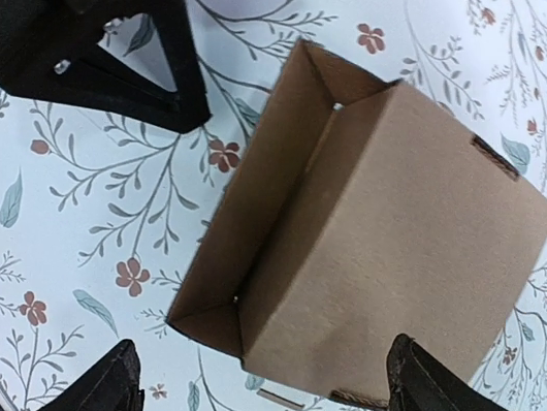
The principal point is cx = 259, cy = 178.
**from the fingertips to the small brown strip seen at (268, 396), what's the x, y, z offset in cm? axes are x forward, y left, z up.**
7.8, -0.4, -6.9

